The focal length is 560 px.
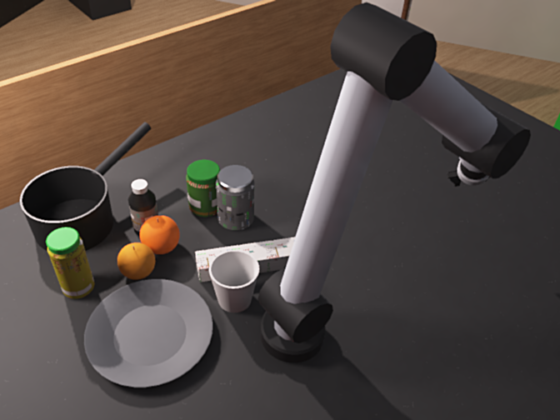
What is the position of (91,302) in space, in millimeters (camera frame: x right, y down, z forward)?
(-355, 175, 1035)

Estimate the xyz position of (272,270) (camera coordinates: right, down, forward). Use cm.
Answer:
(-1.4, 12.1, 110.9)

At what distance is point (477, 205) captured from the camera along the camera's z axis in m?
1.278

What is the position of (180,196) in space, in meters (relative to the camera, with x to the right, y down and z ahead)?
(-0.227, -0.031, 1.258)

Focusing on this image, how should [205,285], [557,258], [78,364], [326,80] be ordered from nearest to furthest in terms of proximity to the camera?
[78,364], [205,285], [557,258], [326,80]

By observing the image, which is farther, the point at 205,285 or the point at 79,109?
the point at 79,109

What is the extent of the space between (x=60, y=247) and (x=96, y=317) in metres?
0.146

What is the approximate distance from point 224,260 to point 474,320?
47.9 centimetres

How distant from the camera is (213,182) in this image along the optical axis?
115.5 centimetres

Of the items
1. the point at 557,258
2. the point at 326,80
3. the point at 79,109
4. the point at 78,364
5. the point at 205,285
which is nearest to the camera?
the point at 78,364

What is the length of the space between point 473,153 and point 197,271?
1.833 feet

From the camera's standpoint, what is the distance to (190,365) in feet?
3.049

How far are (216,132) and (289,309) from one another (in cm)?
67.8

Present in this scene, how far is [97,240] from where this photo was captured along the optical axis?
113.4 centimetres

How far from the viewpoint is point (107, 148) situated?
1.527 m

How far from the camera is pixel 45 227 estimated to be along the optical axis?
1.063m

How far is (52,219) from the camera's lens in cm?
118.1

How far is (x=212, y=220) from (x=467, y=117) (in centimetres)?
61.1

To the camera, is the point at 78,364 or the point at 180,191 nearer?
the point at 78,364

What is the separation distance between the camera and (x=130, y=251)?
1045 mm

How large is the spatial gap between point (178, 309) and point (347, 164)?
0.467 m

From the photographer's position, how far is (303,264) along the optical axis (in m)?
0.849
